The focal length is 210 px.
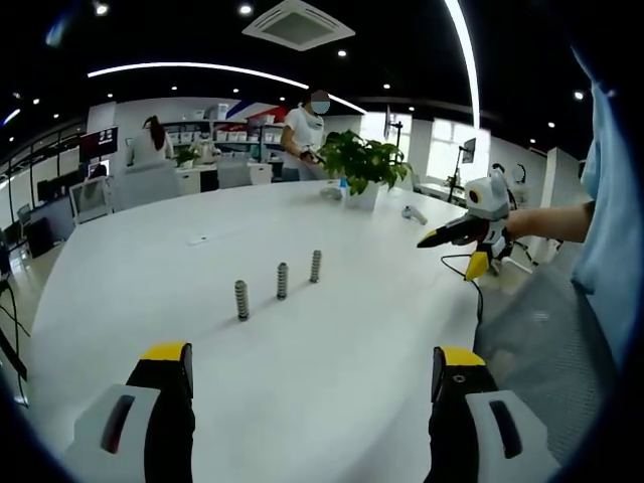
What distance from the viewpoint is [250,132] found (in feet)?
12.58

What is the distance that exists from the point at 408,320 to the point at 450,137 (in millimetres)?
5751

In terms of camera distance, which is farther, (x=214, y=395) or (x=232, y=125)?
(x=232, y=125)

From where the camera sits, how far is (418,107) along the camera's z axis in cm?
428.9

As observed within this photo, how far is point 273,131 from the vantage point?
17.226ft

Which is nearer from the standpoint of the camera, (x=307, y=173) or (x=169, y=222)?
(x=169, y=222)

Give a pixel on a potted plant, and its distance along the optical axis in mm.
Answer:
(362, 160), 774 mm

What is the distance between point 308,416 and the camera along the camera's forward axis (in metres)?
0.16

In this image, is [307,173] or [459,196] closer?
[307,173]

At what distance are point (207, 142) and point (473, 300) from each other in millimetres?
5095

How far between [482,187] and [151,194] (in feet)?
4.34

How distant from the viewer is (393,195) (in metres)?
1.35

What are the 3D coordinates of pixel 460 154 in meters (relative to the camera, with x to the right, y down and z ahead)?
(2.146, -1.428, 2.422)

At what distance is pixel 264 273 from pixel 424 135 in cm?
580.2

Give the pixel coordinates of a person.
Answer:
(307,130)

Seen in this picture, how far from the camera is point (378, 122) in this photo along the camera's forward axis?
4996 millimetres

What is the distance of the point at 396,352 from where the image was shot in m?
0.23

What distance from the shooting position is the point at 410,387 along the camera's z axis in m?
0.19

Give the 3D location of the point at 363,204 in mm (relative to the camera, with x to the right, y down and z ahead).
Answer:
(198, -191, 875)
